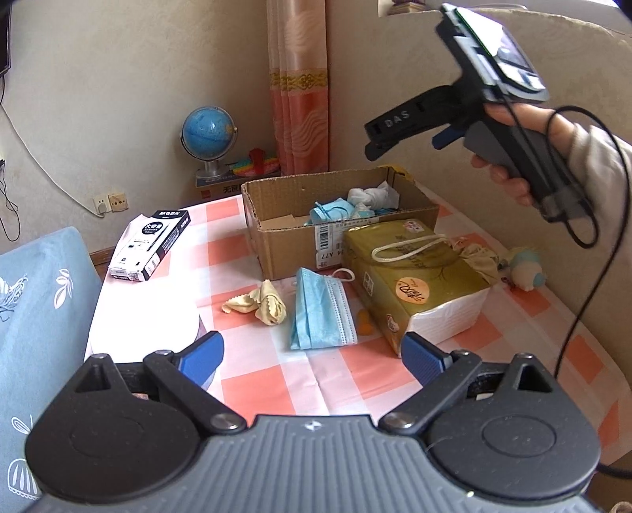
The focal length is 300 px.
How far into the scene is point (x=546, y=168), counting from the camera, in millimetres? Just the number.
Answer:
153
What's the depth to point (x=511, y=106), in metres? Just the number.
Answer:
0.146
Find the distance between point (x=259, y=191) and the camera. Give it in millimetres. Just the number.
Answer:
400
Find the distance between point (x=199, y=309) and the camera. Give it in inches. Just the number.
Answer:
12.1
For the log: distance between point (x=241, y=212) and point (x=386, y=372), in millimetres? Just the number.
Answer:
339
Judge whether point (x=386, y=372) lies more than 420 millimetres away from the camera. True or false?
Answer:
false
